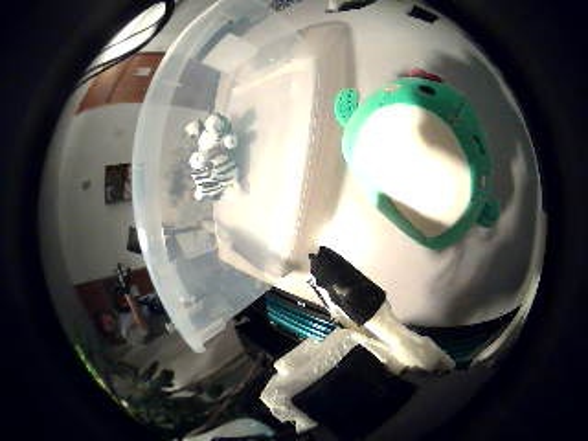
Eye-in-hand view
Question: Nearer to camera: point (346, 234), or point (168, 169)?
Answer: point (168, 169)

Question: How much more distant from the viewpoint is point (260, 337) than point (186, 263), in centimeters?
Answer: 93.3

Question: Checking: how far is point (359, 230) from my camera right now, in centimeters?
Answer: 15.7

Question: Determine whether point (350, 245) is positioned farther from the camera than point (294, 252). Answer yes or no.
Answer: No

